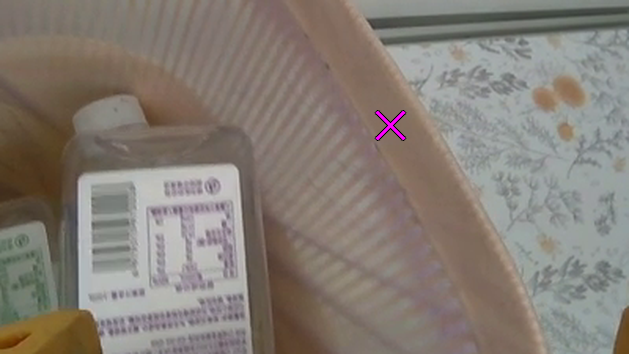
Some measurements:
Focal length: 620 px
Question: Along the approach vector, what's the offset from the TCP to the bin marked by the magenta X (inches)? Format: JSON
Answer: {"answer_in": 3.9}

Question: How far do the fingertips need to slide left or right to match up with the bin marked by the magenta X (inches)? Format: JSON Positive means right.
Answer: {"right_in": 0.4}

